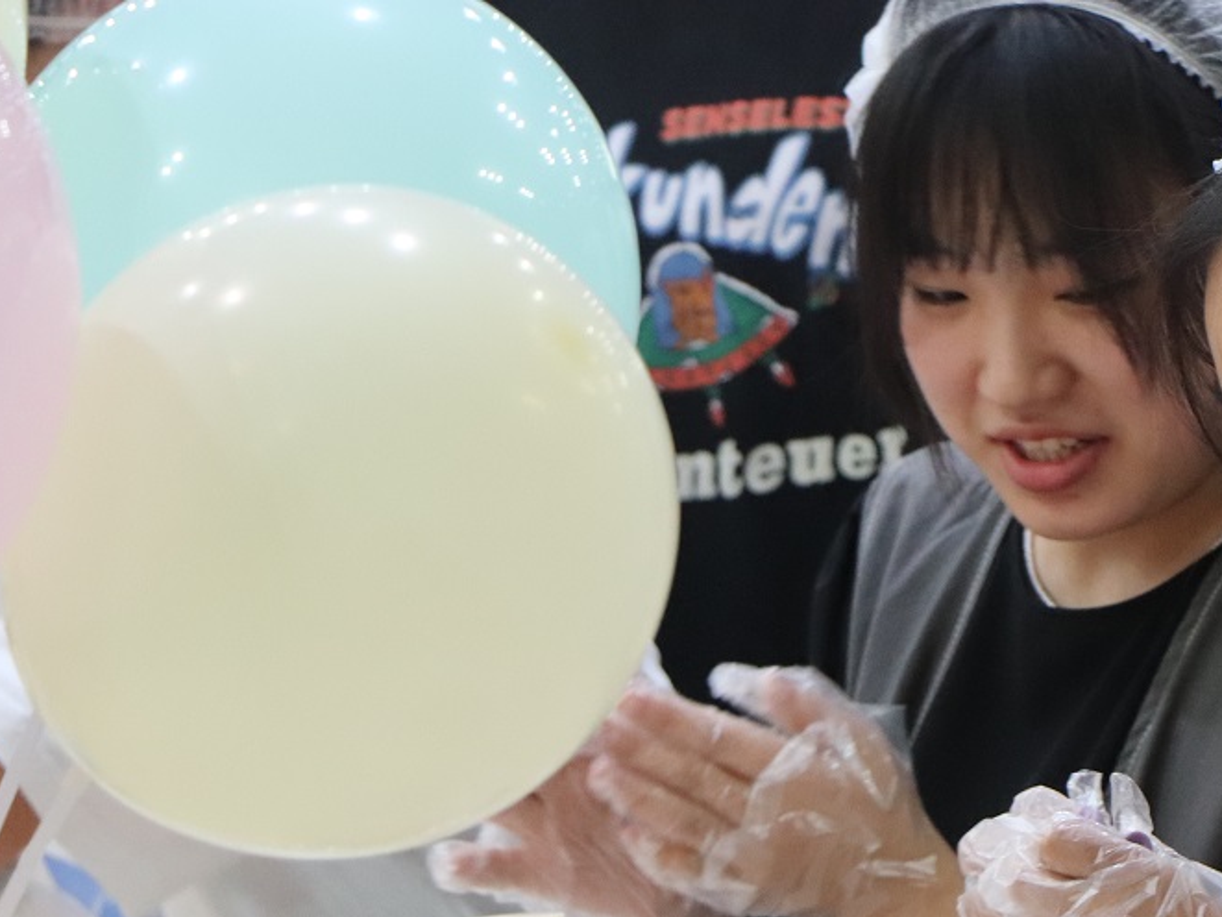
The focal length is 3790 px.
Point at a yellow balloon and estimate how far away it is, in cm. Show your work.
Location: (344, 525)
Opposite edges: (137, 806), (544, 254)
Size in pixels = √((544 − 137)² + (806 − 254)²) = 686 px
Real size ≈ 24.6 cm
Distance = focal length × real size / size in pixels = 3790 × 24.6 / 686 = 135.9 cm
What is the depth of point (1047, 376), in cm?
199.7
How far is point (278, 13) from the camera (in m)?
1.600
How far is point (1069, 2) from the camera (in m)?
2.039
